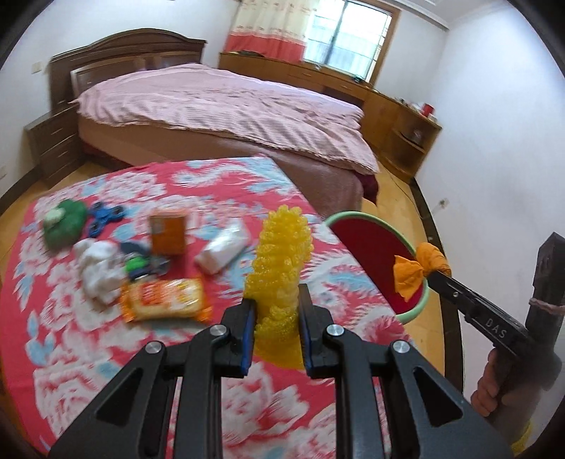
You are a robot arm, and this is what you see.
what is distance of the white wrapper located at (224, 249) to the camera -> 24.0 cm.
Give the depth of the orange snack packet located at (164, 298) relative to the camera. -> Roughly 18.3 cm from the viewpoint.
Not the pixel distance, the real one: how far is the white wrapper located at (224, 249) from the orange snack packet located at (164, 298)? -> Looks like 8.8 cm.
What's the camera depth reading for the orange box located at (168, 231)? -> It's roughly 20.6 cm from the lens.
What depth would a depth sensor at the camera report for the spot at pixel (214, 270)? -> It's roughly 23.6 cm from the lens.
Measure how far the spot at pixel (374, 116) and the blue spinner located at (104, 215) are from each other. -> approx 301.2 cm
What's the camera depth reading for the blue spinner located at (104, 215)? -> 24.1 cm from the camera.
